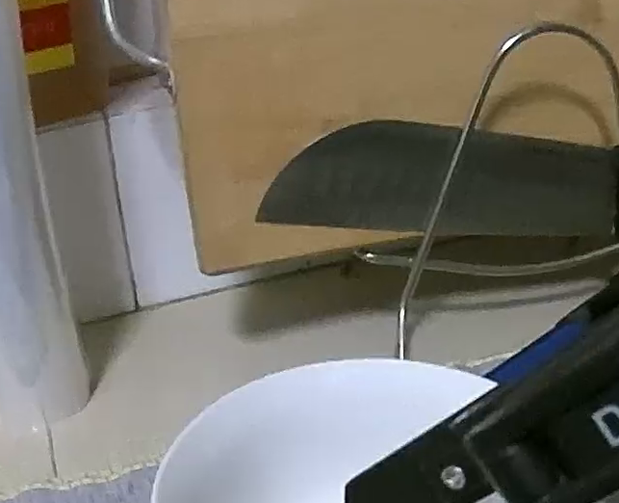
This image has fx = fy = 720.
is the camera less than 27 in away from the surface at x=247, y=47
yes

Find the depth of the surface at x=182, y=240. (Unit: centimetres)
approximately 37.4 cm

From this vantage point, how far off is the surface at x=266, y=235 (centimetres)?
approximately 28.9 cm

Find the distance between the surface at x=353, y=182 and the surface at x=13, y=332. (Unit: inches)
approximately 5.9 in

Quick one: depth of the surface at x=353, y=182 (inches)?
approximately 11.5 in

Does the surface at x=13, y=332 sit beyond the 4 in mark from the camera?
yes

